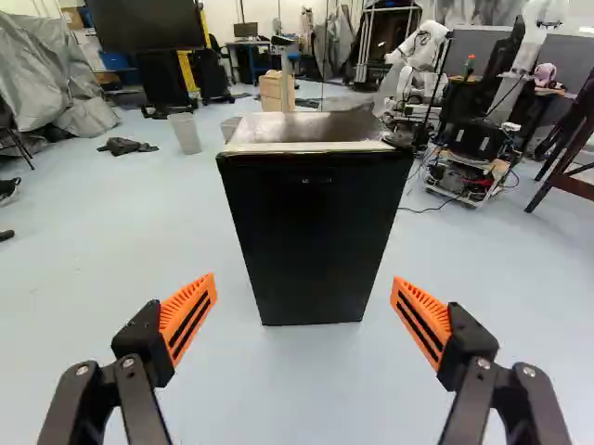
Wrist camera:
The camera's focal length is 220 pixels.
- From this vantage point, how far off is the pale floor at [120, 242]? No need to be exact. Tell me briefly.
- 1.4 metres from the camera.
- Determine whether pixel [420, 238] is located at a distance greater than 3.3 metres from the camera.
- no
- depth from camera for pixel [111, 170]
No need to be exact. Answer in a sentence.
- I'd estimate 2.3 metres.
- What's the as-the-crow-flies distance from the pale floor at [120, 242] to the fridge at [310, 218]? No need to be exact. Tell me briefly.
- roughly 1.5 metres
